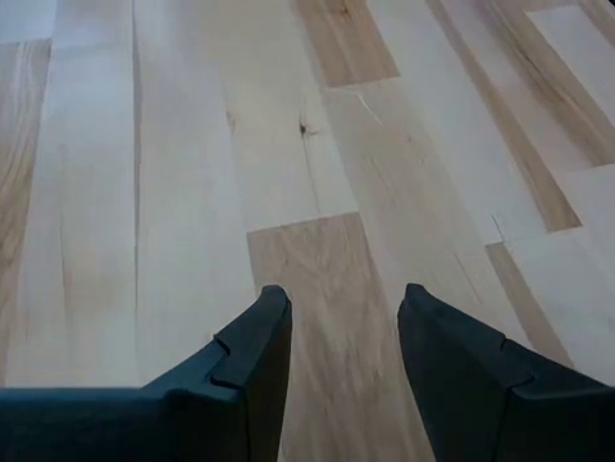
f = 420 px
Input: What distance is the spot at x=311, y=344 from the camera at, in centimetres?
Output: 14.4 centimetres
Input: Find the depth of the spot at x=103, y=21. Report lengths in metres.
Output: 0.235 metres
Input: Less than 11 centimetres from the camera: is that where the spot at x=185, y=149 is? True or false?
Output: false
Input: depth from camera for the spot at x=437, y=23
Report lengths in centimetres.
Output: 23.4 centimetres
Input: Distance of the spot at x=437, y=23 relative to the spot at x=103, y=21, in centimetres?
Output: 19.0 centimetres
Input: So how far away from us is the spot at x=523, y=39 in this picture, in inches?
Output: 9.0 inches
